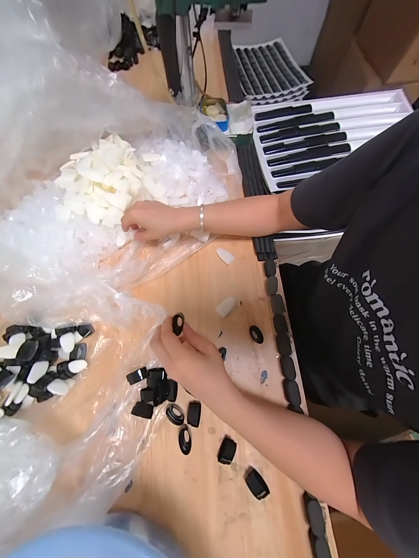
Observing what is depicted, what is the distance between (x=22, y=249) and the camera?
337 mm

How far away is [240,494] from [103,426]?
233mm

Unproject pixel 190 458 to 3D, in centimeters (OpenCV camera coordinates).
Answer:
(-3.0, 28.8, 28.8)

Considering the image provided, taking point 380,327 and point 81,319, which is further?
point 81,319

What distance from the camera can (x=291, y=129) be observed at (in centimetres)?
54.9

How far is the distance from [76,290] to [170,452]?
318mm

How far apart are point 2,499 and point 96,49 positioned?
1111 millimetres

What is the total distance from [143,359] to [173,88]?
2.173 feet

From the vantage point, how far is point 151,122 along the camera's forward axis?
438mm

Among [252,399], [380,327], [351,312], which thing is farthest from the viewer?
[252,399]

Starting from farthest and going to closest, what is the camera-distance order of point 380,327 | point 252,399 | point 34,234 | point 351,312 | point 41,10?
1. point 41,10
2. point 34,234
3. point 252,399
4. point 351,312
5. point 380,327

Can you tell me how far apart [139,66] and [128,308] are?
90.9 cm

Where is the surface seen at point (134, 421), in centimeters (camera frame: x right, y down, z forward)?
(-12.5, 23.7, 29.7)

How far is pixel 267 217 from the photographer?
34.7 centimetres

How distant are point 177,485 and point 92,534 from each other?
124 millimetres

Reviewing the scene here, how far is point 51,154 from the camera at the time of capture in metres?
0.422

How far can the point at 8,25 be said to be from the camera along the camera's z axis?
42.3 cm

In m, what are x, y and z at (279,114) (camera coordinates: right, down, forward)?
(0.221, -0.518, 0.562)

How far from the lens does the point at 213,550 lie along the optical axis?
256mm

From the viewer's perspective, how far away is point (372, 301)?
0.224 metres

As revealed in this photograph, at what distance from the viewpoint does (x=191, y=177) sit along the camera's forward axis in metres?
0.457

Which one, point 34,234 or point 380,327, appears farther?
point 34,234
